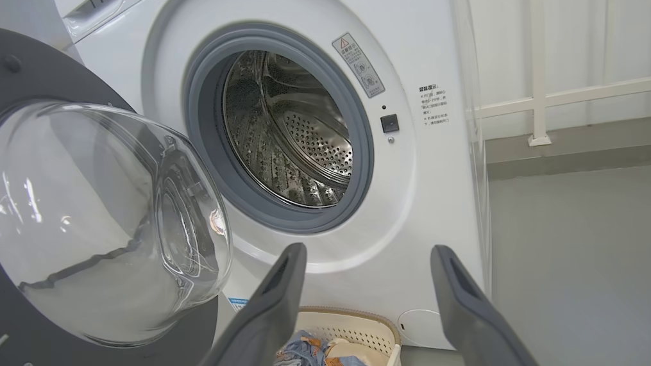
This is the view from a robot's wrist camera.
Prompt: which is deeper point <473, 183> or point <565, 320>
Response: point <565, 320>

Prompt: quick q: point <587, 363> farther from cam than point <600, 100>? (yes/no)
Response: No.

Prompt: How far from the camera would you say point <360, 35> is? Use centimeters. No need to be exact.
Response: 37

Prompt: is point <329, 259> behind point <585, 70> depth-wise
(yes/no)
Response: No.

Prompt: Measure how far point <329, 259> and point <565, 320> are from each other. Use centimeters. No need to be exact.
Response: 47

